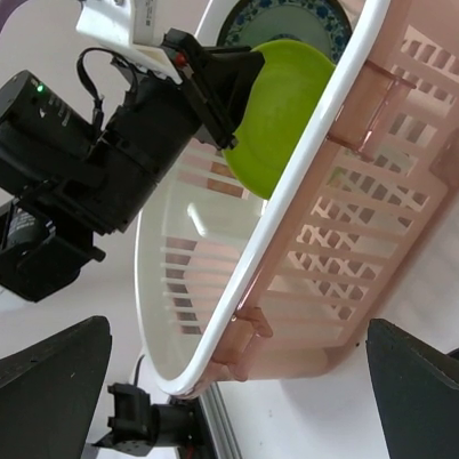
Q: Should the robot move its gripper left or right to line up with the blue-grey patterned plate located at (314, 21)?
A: right
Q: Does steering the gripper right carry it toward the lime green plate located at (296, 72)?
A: yes
